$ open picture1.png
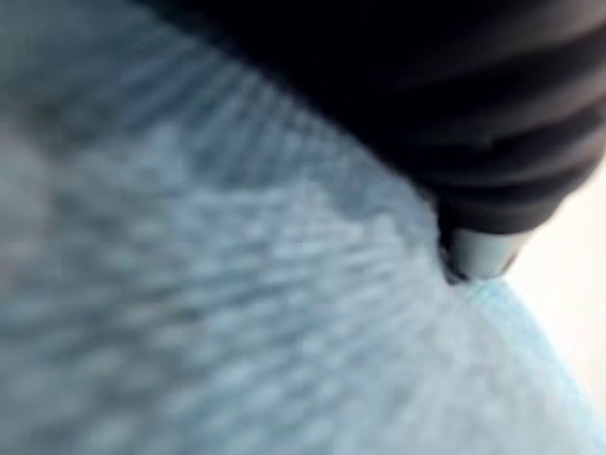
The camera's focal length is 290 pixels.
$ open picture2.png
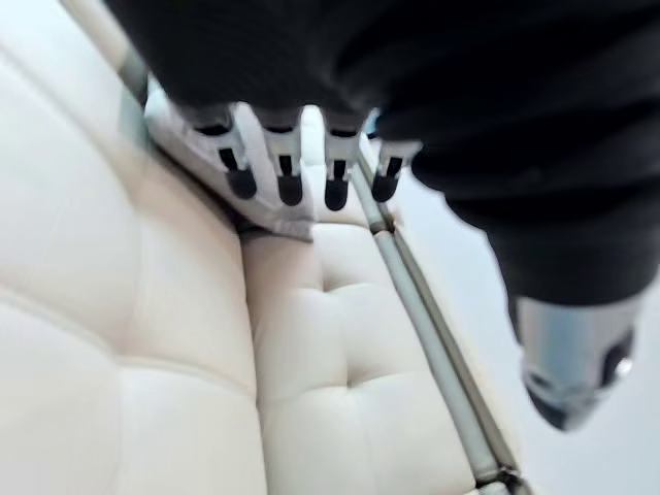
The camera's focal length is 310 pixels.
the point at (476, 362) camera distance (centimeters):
63
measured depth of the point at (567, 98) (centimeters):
7
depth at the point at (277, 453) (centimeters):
46
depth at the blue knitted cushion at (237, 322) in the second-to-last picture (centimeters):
6
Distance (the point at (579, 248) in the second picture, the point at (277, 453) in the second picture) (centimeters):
49
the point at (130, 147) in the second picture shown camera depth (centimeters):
38
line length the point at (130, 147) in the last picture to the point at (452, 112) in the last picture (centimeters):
42
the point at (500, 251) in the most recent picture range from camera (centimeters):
10
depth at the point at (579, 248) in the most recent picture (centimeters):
9
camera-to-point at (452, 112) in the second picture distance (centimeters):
8
